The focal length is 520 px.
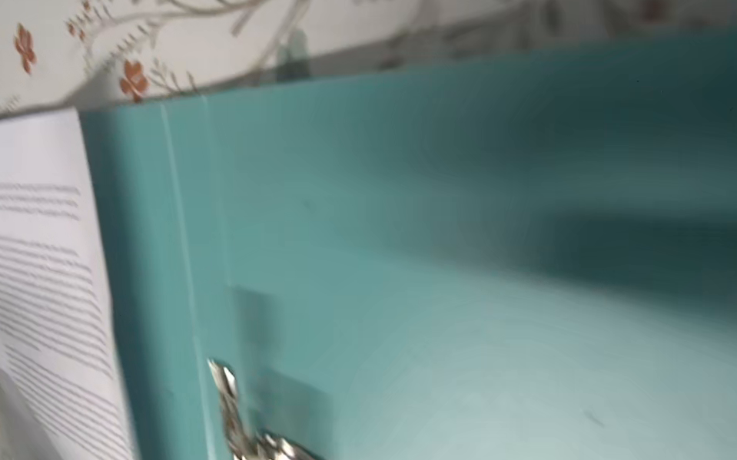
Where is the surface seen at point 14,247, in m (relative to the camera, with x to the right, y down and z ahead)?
(-0.193, 0.008, 0.246)

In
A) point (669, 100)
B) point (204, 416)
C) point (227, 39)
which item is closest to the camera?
point (669, 100)

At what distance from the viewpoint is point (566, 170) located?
109 millimetres

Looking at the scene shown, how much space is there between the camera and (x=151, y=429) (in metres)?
0.212

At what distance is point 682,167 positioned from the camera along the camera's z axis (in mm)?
101

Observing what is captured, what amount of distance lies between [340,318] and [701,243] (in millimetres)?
76

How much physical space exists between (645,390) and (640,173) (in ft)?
0.126

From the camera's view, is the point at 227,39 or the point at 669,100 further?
the point at 227,39

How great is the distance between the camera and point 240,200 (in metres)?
0.151

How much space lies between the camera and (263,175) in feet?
0.474

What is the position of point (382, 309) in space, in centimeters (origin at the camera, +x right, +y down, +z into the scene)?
(0.2, 1.9, 13.5)

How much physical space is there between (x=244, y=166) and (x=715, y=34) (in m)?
0.100

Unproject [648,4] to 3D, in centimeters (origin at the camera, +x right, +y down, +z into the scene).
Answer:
(4.1, -3.3, 9.9)

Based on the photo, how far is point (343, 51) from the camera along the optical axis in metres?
0.126

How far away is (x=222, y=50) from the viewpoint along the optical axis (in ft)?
0.469

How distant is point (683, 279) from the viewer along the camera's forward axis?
0.104 meters

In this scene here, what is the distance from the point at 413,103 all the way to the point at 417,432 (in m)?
0.077

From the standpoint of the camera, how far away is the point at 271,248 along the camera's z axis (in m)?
0.150

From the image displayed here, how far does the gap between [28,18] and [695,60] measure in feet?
0.692

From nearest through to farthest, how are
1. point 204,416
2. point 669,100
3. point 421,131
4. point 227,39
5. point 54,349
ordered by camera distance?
point 669,100 < point 421,131 < point 227,39 < point 204,416 < point 54,349

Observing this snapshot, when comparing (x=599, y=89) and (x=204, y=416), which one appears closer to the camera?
(x=599, y=89)

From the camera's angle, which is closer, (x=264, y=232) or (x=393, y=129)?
(x=393, y=129)

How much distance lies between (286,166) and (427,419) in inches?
2.82
